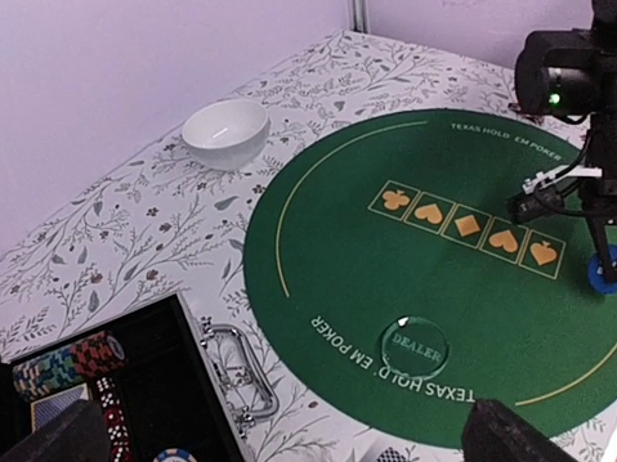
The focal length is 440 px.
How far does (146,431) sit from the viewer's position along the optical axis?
33.2 cm

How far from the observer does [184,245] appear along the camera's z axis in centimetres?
49.4

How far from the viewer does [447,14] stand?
77.4 cm

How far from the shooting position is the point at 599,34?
0.967 feet

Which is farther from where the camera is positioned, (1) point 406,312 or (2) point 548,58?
(1) point 406,312

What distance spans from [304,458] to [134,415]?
152 mm

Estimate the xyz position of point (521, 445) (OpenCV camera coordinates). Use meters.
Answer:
(0.042, 0.043, 0.073)

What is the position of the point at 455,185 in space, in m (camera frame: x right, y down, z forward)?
(0.177, -0.053, 0.507)

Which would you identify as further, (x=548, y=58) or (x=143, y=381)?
(x=143, y=381)

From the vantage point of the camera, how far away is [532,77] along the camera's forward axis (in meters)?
0.313

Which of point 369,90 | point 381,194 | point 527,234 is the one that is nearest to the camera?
point 527,234

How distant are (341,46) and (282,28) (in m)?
0.128

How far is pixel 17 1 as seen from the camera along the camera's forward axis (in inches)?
15.69

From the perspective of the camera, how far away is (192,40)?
0.632 m

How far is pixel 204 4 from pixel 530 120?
53.4 centimetres

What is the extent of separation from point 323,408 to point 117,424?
0.177 meters

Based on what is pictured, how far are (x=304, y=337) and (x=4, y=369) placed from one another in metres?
0.297

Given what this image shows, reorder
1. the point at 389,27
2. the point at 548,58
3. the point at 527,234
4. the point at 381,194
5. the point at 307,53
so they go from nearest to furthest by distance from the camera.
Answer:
the point at 548,58, the point at 527,234, the point at 381,194, the point at 307,53, the point at 389,27

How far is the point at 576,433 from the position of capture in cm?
29.2

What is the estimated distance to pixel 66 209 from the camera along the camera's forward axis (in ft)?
1.874

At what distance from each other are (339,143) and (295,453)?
40.5 centimetres

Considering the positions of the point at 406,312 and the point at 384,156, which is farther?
the point at 384,156

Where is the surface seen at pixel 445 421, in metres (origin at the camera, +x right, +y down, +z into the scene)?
(0.111, 0.154, 0.322)
